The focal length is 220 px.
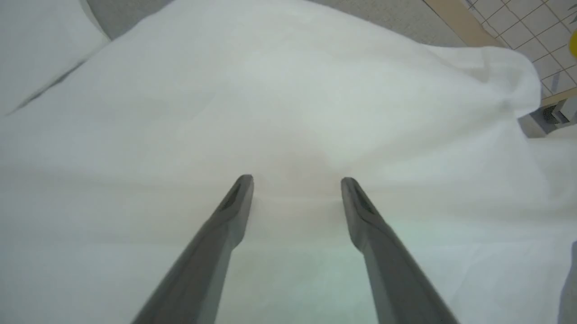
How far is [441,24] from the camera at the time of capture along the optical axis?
1.981 ft

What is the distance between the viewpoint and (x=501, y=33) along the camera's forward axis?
0.51 metres
